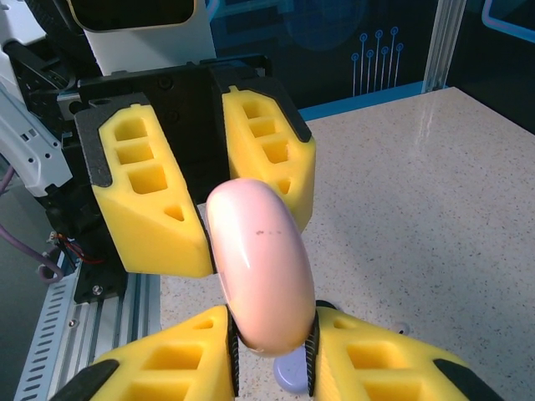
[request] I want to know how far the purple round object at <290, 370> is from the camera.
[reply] 34.4 centimeters
